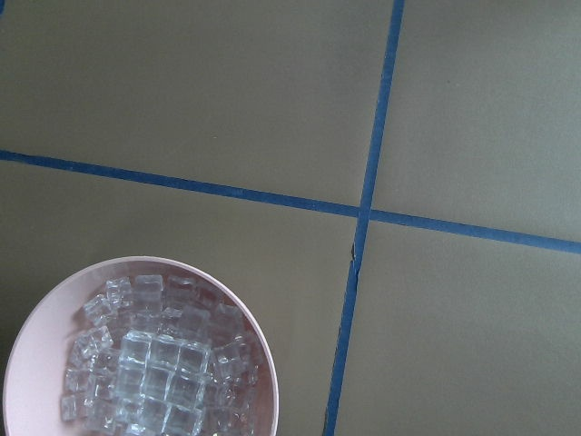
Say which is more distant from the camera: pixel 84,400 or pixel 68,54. Pixel 68,54
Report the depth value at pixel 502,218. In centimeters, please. 38.3 centimetres
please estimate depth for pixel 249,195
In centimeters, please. 40.0 centimetres
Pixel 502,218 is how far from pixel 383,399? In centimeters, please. 19.6 centimetres
